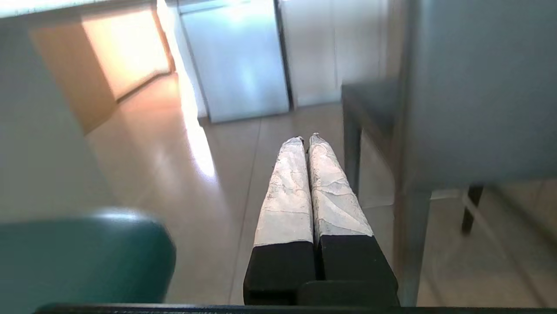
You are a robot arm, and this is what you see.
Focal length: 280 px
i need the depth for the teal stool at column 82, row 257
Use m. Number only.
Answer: 0.24
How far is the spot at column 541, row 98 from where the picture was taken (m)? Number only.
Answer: 0.31
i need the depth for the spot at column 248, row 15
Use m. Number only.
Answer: 1.81
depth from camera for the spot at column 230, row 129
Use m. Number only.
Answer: 2.11
